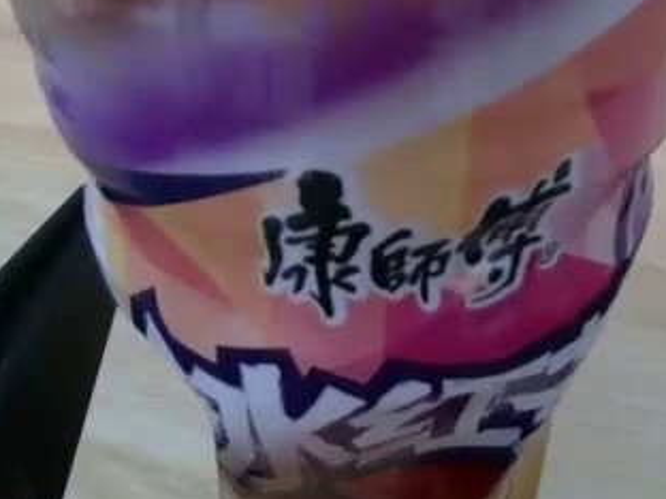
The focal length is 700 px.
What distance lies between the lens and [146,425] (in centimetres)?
21.3

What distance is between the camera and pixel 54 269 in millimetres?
94

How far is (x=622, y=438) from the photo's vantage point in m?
0.198

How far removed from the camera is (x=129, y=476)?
0.658ft

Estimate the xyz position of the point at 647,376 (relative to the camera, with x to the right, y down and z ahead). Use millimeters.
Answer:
(97, 39, 212)

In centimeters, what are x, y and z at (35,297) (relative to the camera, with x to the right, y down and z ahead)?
(-3.8, 0.6, 9.0)

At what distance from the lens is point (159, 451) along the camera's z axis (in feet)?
0.674

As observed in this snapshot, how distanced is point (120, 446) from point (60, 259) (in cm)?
12.8

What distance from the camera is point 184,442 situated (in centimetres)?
20.7

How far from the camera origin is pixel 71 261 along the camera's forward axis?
97mm

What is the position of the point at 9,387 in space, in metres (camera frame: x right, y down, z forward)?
(-0.035, 0.015, 0.078)

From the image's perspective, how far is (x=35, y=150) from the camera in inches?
13.06

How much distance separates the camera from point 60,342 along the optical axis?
90 millimetres
